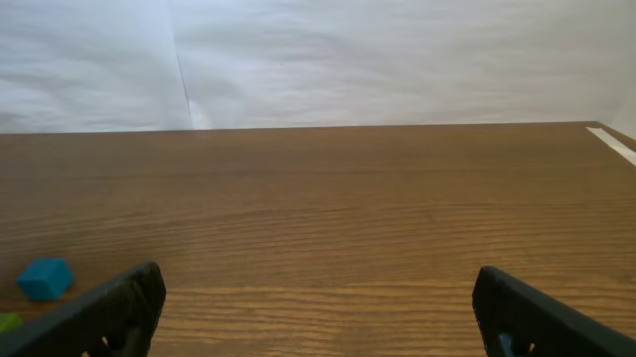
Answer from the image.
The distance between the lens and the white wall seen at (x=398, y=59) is 57.3 cm.
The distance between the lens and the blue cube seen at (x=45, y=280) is 29.1 cm.
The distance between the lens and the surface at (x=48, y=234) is 38.0 cm.
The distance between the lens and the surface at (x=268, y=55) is 56.4 cm.
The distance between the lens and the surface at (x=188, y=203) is 42.9 cm.
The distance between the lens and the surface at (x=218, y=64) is 57.2 cm.
